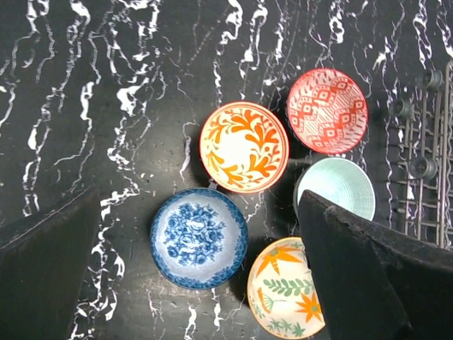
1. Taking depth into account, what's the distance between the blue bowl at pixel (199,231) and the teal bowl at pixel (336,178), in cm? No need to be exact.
20 centimeters
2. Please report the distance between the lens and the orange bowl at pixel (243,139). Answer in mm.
461 millimeters
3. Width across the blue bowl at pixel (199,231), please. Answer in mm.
115 millimeters
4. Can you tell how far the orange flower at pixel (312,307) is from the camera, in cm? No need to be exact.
43 centimeters
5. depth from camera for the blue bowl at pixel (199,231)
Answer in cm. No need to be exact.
44 centimeters
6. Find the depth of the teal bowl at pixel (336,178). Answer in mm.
465 millimeters
